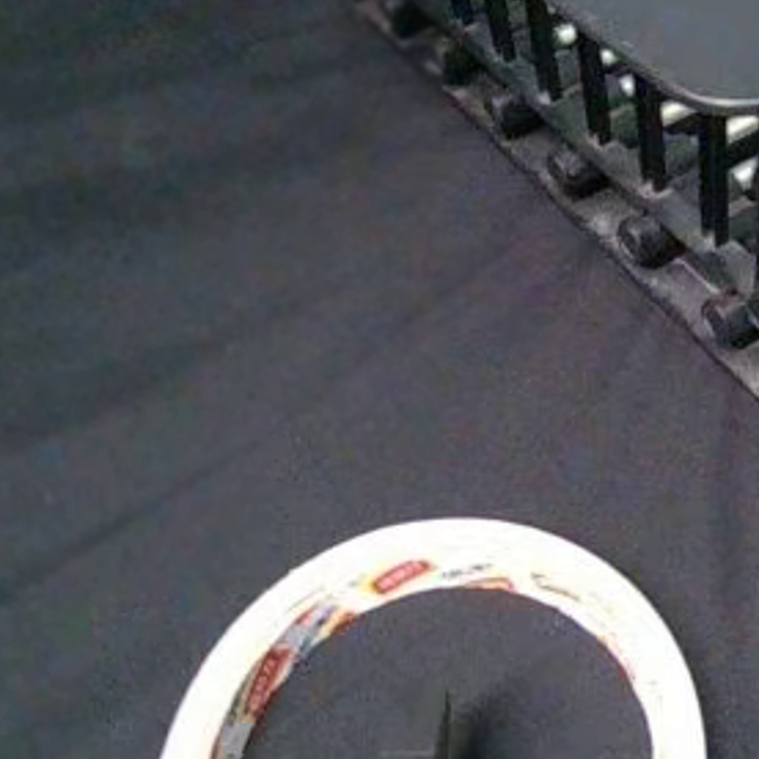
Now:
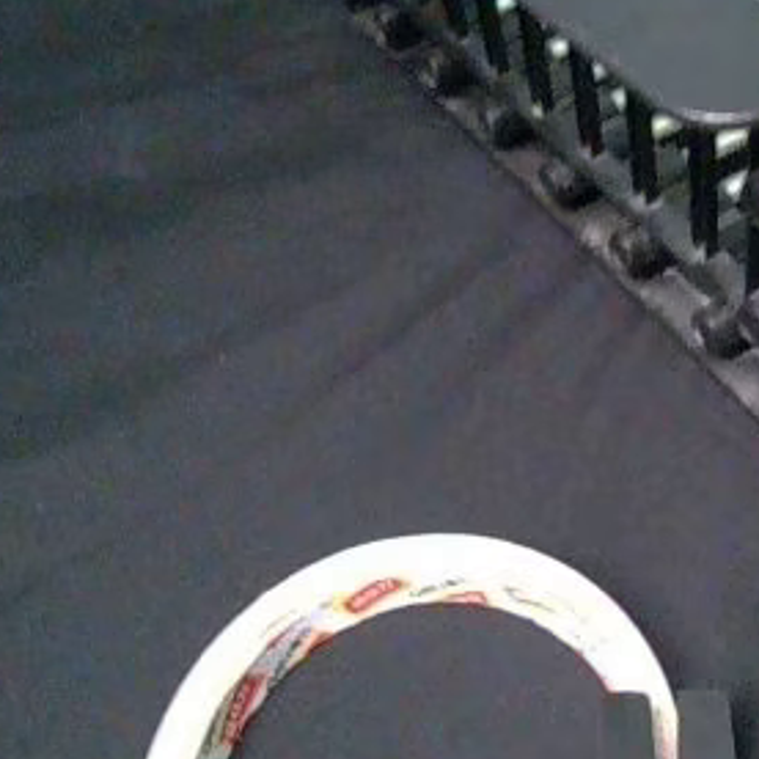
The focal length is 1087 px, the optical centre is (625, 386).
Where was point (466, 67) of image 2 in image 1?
[472, 54]
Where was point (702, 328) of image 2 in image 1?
[712, 317]
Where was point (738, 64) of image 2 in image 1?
[751, 49]
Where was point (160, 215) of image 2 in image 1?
[165, 204]
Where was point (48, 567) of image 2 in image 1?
[53, 558]
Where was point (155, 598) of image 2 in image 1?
[161, 589]
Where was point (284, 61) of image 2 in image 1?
[289, 49]
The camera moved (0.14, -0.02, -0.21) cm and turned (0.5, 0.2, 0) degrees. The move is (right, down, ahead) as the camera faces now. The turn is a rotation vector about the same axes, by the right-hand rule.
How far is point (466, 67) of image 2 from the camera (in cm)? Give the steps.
Same point in image 1: (472, 54)
Lens distortion: small
Without the rotation = (472, 54) rotated by (-0.5, -0.2, 0) degrees = (469, 64)
Disparity in x = 469 - 466 = 3 px, too small to triangulate
Estimated depth: about 30.3 cm
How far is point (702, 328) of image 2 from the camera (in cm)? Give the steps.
Same point in image 1: (712, 317)
Lens distortion: small
Without the rotation = (712, 317) rotated by (-0.5, -0.2, 0) degrees = (708, 327)
Disparity in x = 708 - 702 = 6 px, too small to triangulate
Estimated depth: about 23.4 cm
